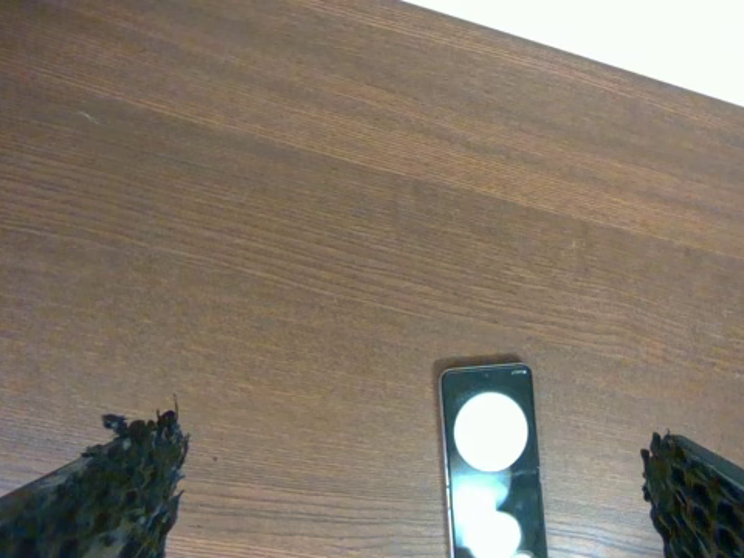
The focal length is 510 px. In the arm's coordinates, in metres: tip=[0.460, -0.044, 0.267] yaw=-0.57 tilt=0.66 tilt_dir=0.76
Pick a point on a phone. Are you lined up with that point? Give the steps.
Phone: pixel (496, 529)
Spot straight below the gripper: (352, 393)
Gap right in the picture ≈ 0.106 m
Gap up in the picture ≈ -0.096 m
Picture right, in the arm's axes = (cos(yaw), sin(yaw)) = (cos(-0.57), sin(-0.57)) = (0.842, -0.540)
Picture up, in the arm's axes = (-sin(yaw), cos(yaw)) = (0.540, 0.842)
Move = gap right · picture right + gap up · picture up = 0.106 · (0.842, -0.540) + (-0.096) · (0.540, 0.842) = (0.037, -0.138) m
New position = tip + move = (0.460, -0.044) + (0.037, -0.138) = (0.497, -0.182) m
Length of the move = √(0.037² + (-0.138)²) = 0.143 m
Lined up (within 0.02 m)? 0.143 ≥ 0.02, so no
